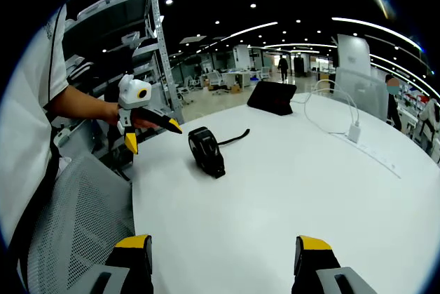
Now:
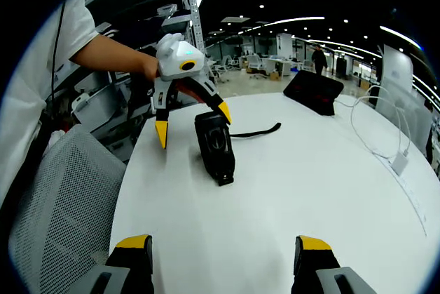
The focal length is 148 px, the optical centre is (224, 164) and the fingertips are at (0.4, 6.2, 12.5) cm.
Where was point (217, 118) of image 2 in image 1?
[205, 131]
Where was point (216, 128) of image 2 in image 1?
[208, 137]
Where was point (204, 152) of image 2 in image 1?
[199, 158]
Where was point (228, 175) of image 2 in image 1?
[221, 169]
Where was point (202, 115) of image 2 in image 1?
[194, 131]
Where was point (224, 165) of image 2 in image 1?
[216, 164]
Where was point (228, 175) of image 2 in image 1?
[220, 169]
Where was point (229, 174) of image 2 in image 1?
[221, 169]
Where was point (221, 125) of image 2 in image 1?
[210, 135]
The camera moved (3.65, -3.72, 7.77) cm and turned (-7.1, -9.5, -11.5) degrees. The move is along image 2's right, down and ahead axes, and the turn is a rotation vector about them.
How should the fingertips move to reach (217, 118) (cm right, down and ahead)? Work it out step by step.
Match in image 1: (205, 131)
Lens distortion: small
Corrected for the turn = (205, 131) rotated by (7.1, 9.5, 11.5) degrees = (238, 111)
Disparity in x = 238 - 217 = 21 px
Pixels from centre = 238 - 224 = 14 px
Depth = (focal length * move right - pixels from centre * move ahead) / disparity = (148 * 3.65 - 14 * 7.77) / 21 = (540.2 - 108.78) / 21 = 431.42 / 21 = 20.5 cm
Right of the camera ~ -0.9 cm
Down from the camera ~ -6.6 cm
Offset = (right, down, depth) - fingertips = (-0.9, -6.6, 20.5) - (0.4, 6.2, 12.5) = (-1.3, -12.8, 8.0) cm
Is that point where the fingertips would close? no
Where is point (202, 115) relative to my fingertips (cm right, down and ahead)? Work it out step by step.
Match in image 1: (194, 131)
Lens distortion: small
Corrected for the turn = (194, 131) rotated by (7.1, 9.5, 11.5) degrees = (227, 109)
Disparity in x = 227 - 202 = 25 px
Pixels from centre = 227 - 224 = 3 px
Depth = (focal length * move right - pixels from centre * move ahead) / disparity = (148 * 3.65 - 3 * 7.77) / 25 = (540.2 - 23.31) / 25 = 516.89 / 25 = 20.7 cm
Right of the camera ~ -3.1 cm
Down from the camera ~ -7.1 cm
Offset = (right, down, depth) - fingertips = (-3.1, -7.1, 20.7) - (0.4, 6.2, 12.5) = (-3.5, -13.3, 8.2) cm
Is that point where the fingertips would close? no
